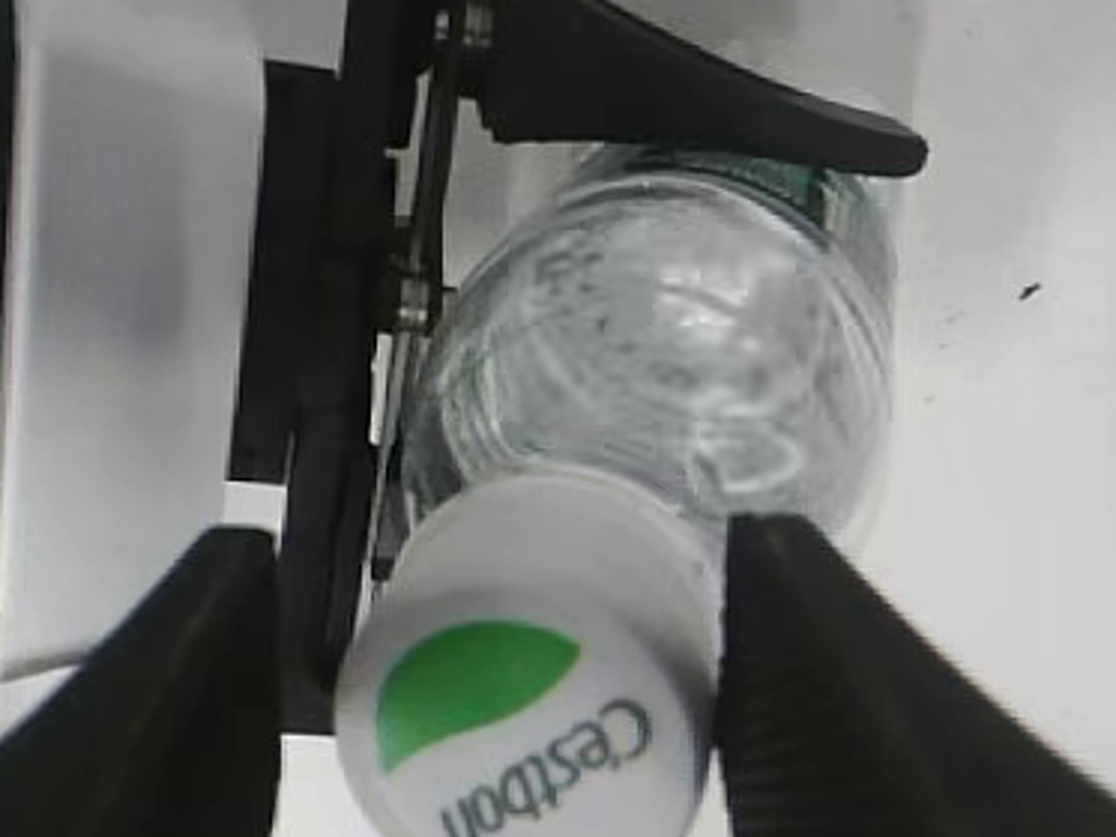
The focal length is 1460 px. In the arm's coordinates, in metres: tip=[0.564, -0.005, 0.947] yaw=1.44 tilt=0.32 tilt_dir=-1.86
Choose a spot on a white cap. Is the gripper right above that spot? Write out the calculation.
White cap: at (525, 695)
Spot straight below the gripper: (503, 625)
Gap right in the image ≈ 0.004 m
Gap up in the image ≈ 0.002 m
Image right, in the arm's axes = (cos(yaw), sin(yaw)) = (cos(1.44), sin(1.44)) = (0.130, 0.991)
Image up, in the arm's axes = (-sin(yaw), cos(yaw)) = (-0.991, 0.130)
Move = gap right × image right + gap up × image up = 0.004 × (0.130, 0.991) + 0.002 × (-0.991, 0.130) = (-0.001, 0.004) m
New position = tip + move = (0.564, -0.005) + (-0.001, 0.004) = (0.563, -0.001) m
Length of the move = √((-0.001)² + 0.004²) = 0.004 m
Lined up (within 0.02 m)? 0.004 < 0.02, so yes
